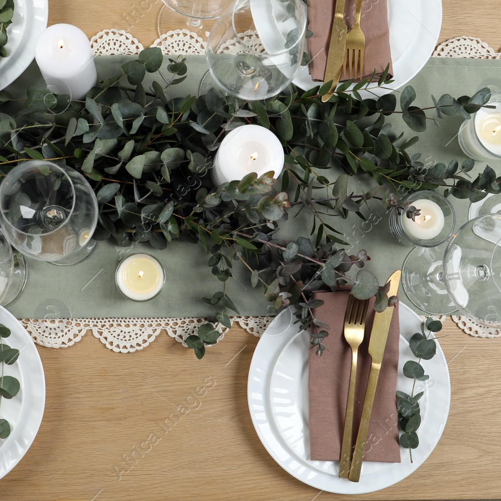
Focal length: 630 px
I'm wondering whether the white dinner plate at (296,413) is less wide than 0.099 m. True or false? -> false
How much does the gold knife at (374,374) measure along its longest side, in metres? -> 0.236 m
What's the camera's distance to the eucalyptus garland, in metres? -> 0.661 m
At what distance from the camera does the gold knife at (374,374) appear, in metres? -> 0.691 m
